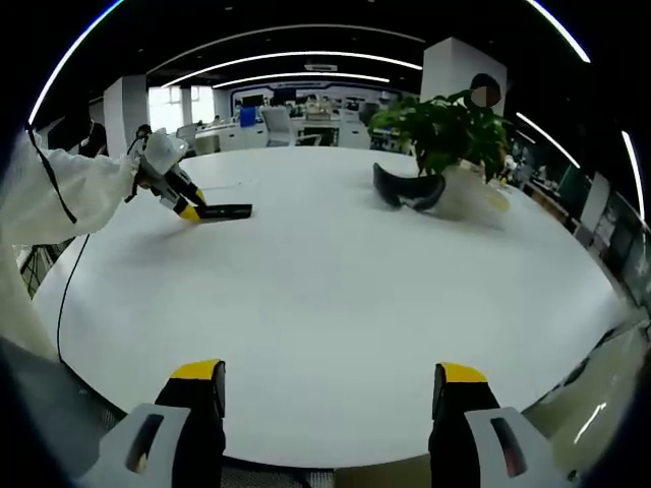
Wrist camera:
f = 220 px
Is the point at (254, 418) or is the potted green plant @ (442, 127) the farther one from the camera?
The potted green plant @ (442, 127)

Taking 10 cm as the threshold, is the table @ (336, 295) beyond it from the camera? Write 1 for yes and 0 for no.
1

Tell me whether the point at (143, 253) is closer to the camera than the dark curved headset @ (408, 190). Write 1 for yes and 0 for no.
1

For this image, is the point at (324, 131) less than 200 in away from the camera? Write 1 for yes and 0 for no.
1

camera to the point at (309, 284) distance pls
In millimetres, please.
274 mm

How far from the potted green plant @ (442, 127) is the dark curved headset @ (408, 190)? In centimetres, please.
17.8 cm

